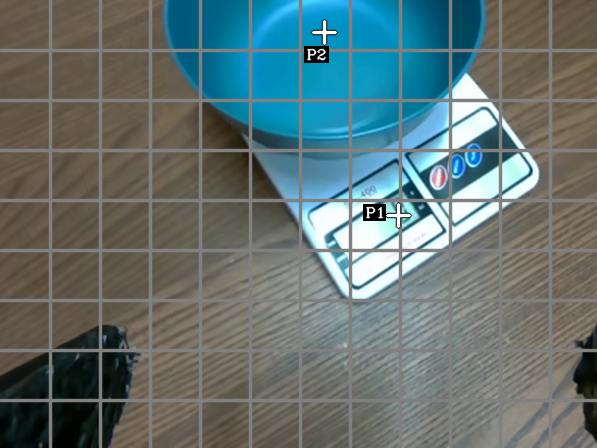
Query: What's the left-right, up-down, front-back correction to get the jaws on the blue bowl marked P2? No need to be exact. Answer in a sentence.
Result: Along the gripper's own axes, the blue bowl marked P2 is offset from the fingertips by 2 centimetres left, 2 centimetres up and 26 centimetres forward.
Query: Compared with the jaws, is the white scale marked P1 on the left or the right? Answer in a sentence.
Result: From the hand's current position, the white scale marked P1 is to the right.
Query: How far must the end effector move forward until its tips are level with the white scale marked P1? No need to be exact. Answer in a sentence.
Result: Moving straight along its axis, the tool tip reaches the level of the white scale marked P1 after 18 centimetres.
